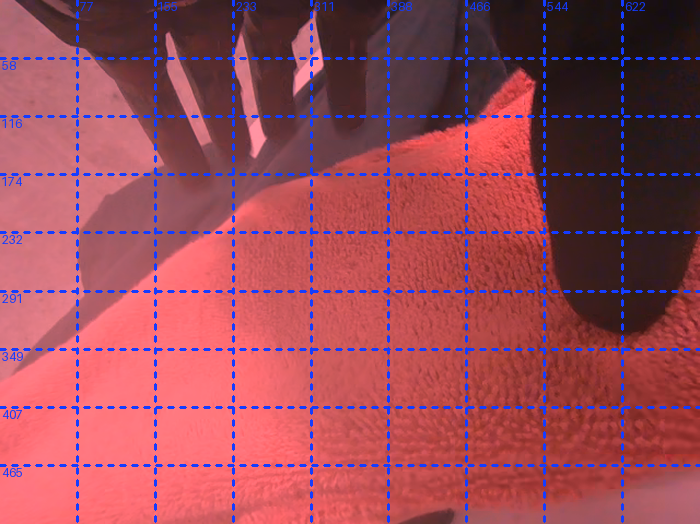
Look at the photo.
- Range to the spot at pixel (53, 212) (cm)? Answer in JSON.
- {"answer_cm": 51.4}
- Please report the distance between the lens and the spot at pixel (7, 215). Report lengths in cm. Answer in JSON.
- {"answer_cm": 48.6}
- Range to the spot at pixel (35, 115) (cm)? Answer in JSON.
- {"answer_cm": 50.3}
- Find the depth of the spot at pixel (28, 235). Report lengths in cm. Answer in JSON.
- {"answer_cm": 49.8}
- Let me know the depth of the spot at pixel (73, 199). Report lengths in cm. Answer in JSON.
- {"answer_cm": 52.8}
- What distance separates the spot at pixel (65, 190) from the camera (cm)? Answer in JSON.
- {"answer_cm": 52.3}
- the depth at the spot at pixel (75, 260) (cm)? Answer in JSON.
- {"answer_cm": 53.0}
